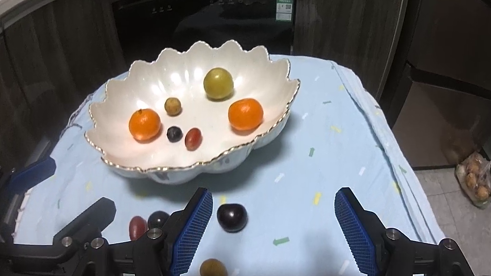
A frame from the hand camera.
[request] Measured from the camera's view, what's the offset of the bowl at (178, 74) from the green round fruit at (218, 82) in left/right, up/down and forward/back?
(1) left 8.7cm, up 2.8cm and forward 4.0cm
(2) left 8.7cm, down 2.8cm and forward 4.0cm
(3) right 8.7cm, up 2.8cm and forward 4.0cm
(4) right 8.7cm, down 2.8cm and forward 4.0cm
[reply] 1
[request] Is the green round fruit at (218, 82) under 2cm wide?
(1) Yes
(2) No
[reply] 2
